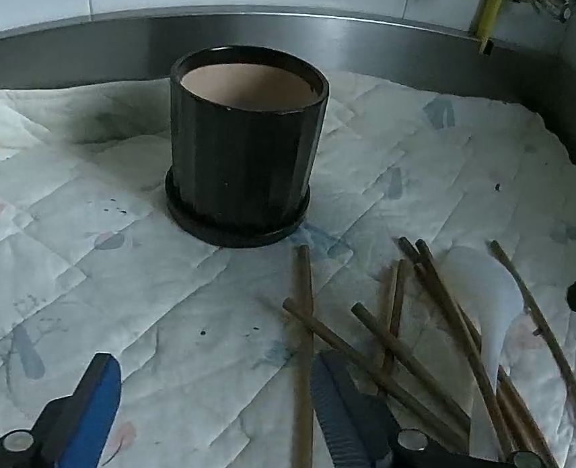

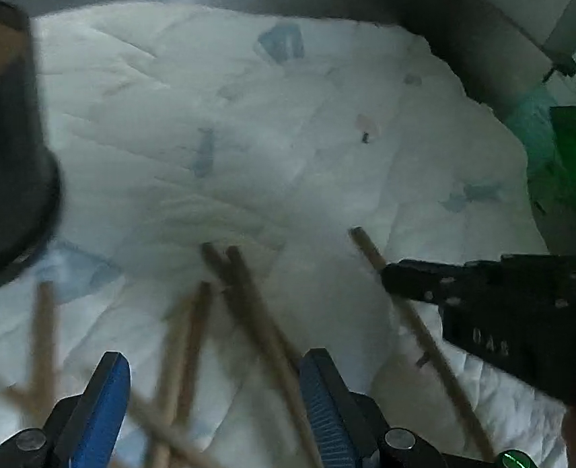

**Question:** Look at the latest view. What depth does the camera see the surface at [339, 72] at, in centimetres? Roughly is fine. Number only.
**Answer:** 36

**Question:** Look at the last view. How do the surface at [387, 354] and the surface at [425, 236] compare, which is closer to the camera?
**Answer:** surface at [387, 354]

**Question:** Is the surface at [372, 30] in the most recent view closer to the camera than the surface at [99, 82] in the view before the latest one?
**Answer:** No.

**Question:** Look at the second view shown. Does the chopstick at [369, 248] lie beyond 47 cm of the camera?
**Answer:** No.

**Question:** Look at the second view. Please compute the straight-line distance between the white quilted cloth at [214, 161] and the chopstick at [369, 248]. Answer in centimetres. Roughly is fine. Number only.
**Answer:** 11

